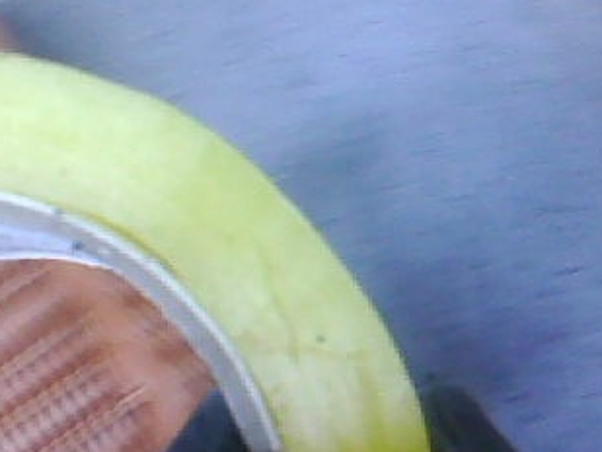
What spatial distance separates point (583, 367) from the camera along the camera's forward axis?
326 mm

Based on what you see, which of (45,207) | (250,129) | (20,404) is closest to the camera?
(45,207)

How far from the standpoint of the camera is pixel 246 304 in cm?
9.3

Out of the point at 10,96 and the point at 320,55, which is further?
the point at 320,55

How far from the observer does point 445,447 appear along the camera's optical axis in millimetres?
96

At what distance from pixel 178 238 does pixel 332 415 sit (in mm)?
23

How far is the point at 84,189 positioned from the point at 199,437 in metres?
0.028

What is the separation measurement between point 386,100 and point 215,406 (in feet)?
0.916

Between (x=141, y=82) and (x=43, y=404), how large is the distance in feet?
0.441

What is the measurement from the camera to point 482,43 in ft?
1.217

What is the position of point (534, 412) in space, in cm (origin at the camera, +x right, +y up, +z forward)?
(8.0, -6.3, 32.5)

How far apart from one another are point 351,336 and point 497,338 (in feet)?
0.819

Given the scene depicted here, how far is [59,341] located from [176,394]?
0.056 metres

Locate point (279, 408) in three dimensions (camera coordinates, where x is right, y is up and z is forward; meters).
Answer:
(-0.002, -0.018, 0.092)

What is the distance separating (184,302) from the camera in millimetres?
92

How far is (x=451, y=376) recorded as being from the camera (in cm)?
33.5

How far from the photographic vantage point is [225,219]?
0.312ft

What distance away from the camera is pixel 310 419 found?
0.304 ft

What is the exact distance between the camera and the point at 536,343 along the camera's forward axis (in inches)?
13.06

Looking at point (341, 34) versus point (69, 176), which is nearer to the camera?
point (69, 176)

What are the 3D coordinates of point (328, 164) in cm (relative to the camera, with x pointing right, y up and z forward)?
(1.1, 2.4, 36.9)

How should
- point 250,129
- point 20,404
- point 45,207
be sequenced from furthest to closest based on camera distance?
point 250,129 > point 20,404 > point 45,207
